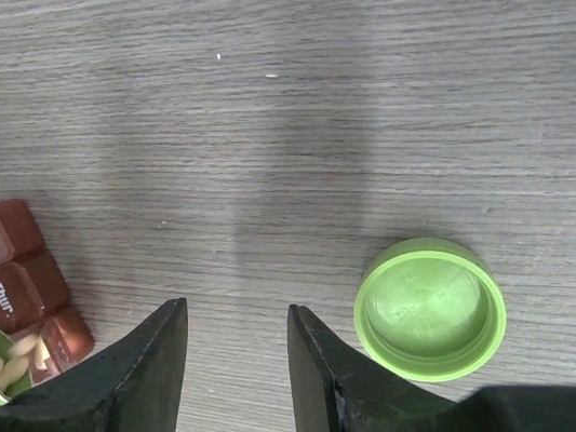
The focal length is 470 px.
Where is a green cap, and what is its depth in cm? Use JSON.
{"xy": [429, 302], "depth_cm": 17.1}
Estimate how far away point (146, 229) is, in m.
0.206
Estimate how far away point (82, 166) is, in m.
0.207
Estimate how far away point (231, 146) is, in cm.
18.2
